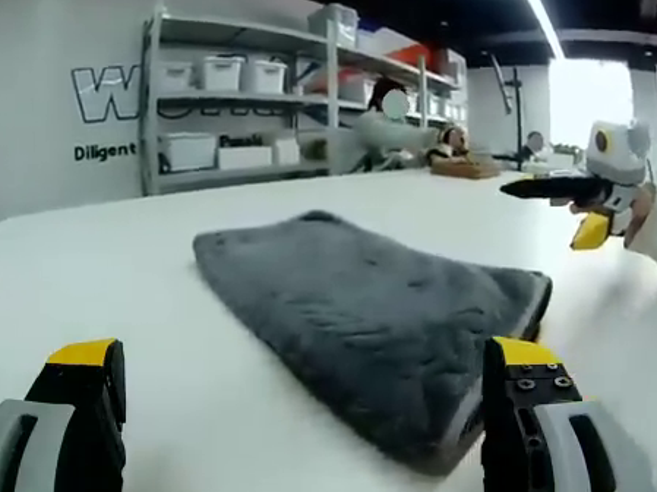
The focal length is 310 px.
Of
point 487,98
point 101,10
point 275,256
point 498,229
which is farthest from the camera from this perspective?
point 487,98

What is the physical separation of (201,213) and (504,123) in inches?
243.34

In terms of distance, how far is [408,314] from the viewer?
0.203 meters

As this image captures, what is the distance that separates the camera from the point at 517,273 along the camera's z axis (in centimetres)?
22.8

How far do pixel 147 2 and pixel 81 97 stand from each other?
1.011 m

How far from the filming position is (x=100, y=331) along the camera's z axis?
0.645 ft

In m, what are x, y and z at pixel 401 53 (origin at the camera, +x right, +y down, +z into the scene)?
(1.199, -2.906, 4.028)

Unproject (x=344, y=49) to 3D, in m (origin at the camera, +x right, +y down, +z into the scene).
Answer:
(0.187, -1.837, 2.503)

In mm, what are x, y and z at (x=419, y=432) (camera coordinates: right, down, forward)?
(43, 86, 120)

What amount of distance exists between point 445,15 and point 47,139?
15.790 ft

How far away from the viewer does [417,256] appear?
0.302m

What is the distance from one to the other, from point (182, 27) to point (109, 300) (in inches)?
88.89

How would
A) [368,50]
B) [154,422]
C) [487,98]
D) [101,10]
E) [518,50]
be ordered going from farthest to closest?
1. [487,98]
2. [518,50]
3. [368,50]
4. [101,10]
5. [154,422]

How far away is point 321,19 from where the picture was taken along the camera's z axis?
244.9 cm

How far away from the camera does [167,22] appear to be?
4.816 ft

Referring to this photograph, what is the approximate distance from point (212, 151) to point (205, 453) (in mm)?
2341

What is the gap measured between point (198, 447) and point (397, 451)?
0.096 metres

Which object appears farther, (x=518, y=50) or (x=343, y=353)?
(x=518, y=50)

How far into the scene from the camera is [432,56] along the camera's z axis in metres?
4.536

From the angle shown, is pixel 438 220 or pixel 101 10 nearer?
pixel 438 220

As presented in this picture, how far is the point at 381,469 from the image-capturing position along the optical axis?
0.382 ft

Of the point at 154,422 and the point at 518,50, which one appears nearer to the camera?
the point at 154,422

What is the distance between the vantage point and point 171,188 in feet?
7.239
